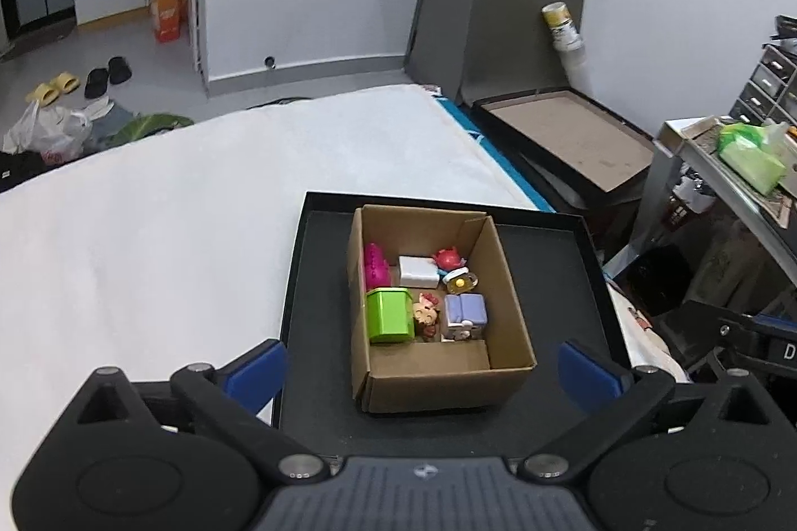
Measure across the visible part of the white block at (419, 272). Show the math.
True span ≈ 4.5 cm
Endpoints: (399, 271), (438, 274)
Span in pixels = √((438 − 399)² + (274 − 271)²) = 39 px
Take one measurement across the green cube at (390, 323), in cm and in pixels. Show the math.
True span ≈ 5.7 cm
Endpoints: (389, 287), (391, 343)
Span in pixels = √((391 − 389)² + (343 − 287)²) = 56 px
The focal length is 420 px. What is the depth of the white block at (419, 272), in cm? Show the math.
Depth = focal length × true span ÷ span in pixels = 420 × 4.5 ÷ 39 = 48.5 cm
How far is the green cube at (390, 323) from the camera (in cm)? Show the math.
Depth = focal length × true span ÷ span in pixels = 420 × 5.7 ÷ 56 = 42.8 cm
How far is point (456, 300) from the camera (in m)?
0.454
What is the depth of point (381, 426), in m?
0.389
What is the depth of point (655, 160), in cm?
56.4
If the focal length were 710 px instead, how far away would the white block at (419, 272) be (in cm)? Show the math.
Depth = focal length × true span ÷ span in pixels = 710 × 4.5 ÷ 39 = 81.9 cm
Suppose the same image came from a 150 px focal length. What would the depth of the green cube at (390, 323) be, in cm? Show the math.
Depth = focal length × true span ÷ span in pixels = 150 × 5.7 ÷ 56 = 15.3 cm
